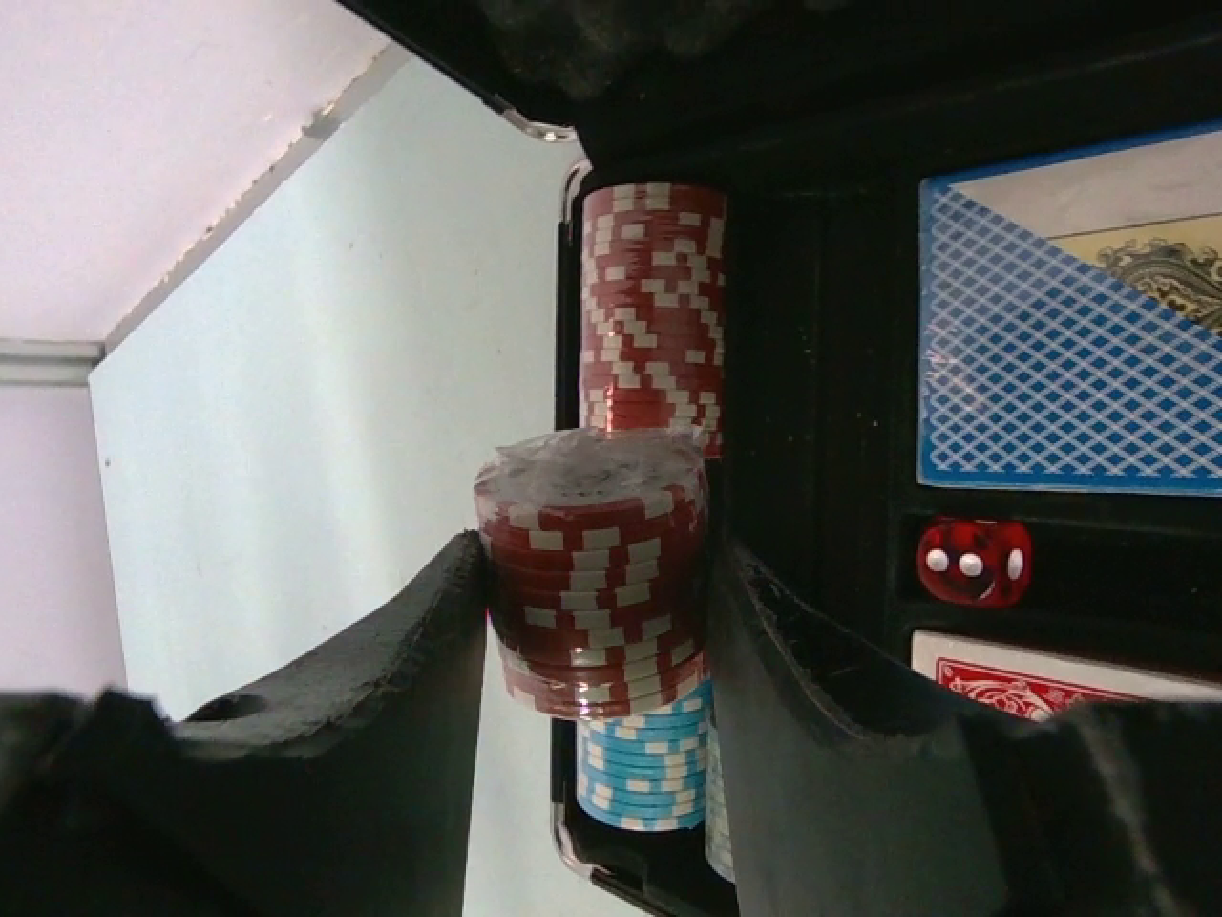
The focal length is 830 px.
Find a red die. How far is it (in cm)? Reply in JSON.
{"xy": [974, 553], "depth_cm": 17.0}
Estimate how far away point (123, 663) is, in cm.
63.3
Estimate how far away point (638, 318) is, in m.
0.20
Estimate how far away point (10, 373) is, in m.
0.60
